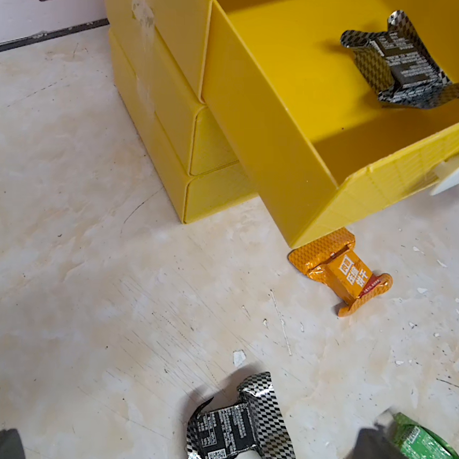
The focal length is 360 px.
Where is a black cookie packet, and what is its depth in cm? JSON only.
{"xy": [230, 430], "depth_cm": 27.6}
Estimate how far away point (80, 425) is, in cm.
28.6
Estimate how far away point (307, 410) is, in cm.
30.3
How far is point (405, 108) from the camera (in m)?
0.23
